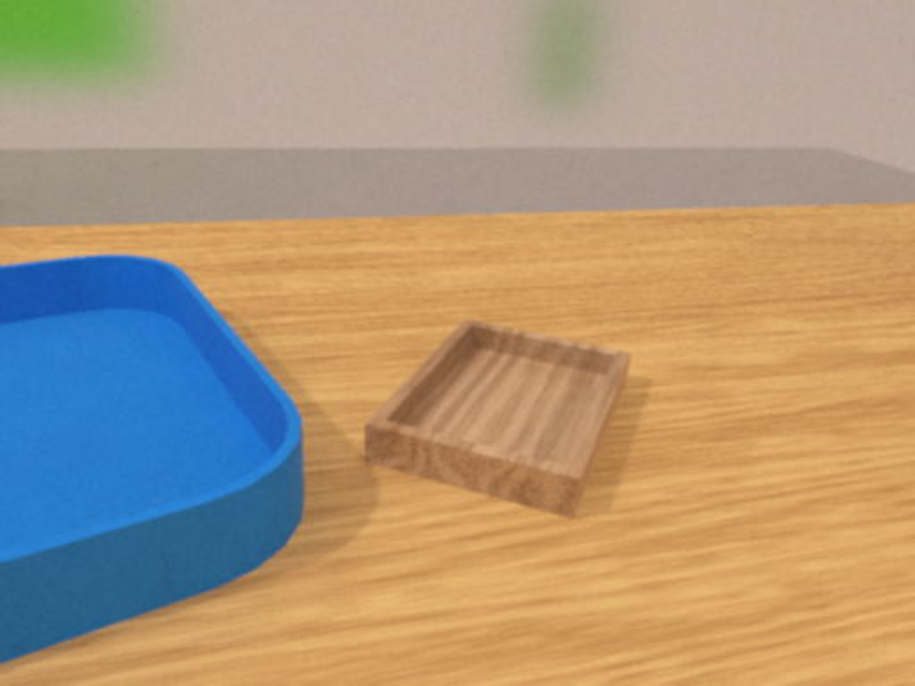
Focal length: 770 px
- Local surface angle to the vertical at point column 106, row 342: 90 deg
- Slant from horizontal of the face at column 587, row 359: 88 deg
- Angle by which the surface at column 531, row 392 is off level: 0 deg
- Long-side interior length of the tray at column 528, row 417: 8.4 cm
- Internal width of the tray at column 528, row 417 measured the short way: 6.0 cm
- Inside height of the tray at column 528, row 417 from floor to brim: 1.0 cm
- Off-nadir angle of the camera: 65 deg
